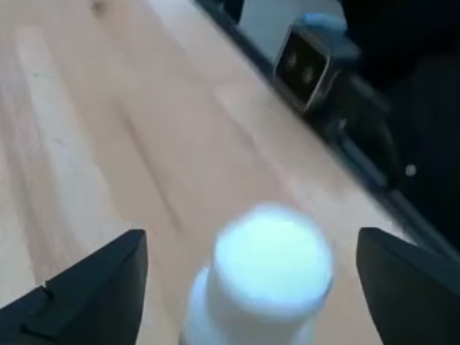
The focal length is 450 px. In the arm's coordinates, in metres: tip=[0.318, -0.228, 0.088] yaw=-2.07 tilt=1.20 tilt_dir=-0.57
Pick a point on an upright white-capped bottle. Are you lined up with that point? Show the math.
Upright white-capped bottle: pixel (255, 292)
Going straight down, the gripper lands at: (250, 243)
Offset right in the picture ≈ -0.001 m
Offset up in the picture ≈ -0.017 m
Picture right, in the arm's axes = (cos(yaw), sin(yaw)) = (cos(-2.07), sin(-2.07)) = (-0.479, -0.878)
Picture up, in the arm's axes = (-sin(yaw), cos(yaw)) = (0.878, -0.479)
Move = offset right * picture right + offset up * picture up = -0.001 * (-0.479, -0.878) + (-0.017) * (0.878, -0.479) = (-0.014, 0.009) m
New position = tip + move = (0.318, -0.228) + (-0.014, 0.009) = (0.304, -0.219) m
Length of the move = sqrt((-0.014)^2 + 0.009^2) = 0.017 m
Lined up (within 0.02 m)? 0.017 < 0.02, so yes
